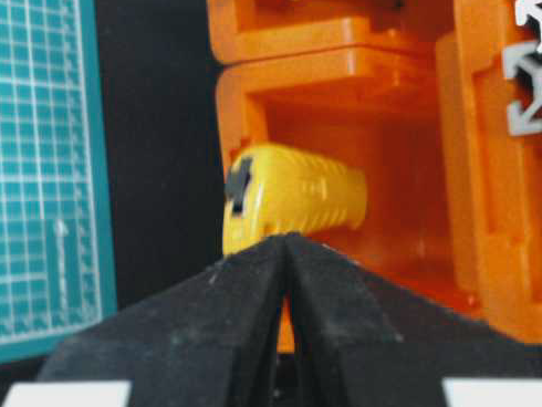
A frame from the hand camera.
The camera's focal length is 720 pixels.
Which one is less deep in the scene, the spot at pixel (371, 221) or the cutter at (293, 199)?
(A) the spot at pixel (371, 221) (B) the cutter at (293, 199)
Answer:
B
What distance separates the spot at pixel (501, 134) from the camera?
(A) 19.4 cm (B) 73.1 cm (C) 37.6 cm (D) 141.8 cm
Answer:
A
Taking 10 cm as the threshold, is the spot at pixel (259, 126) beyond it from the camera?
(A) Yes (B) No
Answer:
A
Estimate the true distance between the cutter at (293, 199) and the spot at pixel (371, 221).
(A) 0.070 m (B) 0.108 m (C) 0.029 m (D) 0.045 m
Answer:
B
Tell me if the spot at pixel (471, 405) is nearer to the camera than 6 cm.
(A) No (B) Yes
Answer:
A
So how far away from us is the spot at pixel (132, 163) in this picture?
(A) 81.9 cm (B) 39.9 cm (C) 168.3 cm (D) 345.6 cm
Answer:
B
